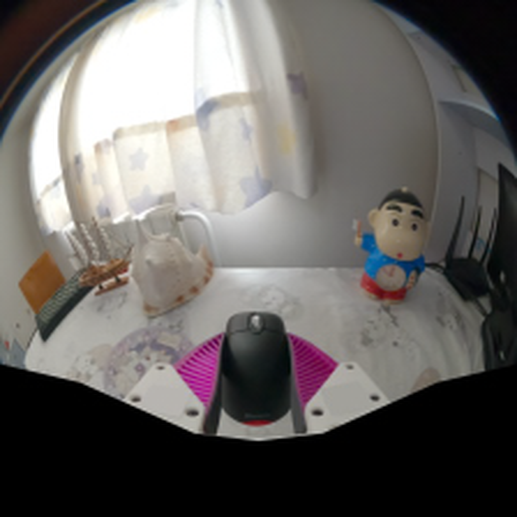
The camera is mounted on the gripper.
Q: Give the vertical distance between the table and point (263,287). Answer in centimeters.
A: 0.0 centimeters.
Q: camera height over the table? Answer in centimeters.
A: 30.6 centimeters.
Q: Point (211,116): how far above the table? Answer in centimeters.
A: 38.6 centimeters.
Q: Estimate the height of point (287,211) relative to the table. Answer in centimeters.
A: 5.6 centimeters.
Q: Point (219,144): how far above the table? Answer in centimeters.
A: 30.5 centimeters.
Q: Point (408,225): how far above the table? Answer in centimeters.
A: 18.3 centimeters.
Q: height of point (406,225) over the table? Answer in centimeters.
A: 18.3 centimeters.
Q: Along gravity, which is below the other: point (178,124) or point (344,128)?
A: Point (344,128).
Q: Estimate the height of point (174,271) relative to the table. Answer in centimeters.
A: 7.8 centimeters.
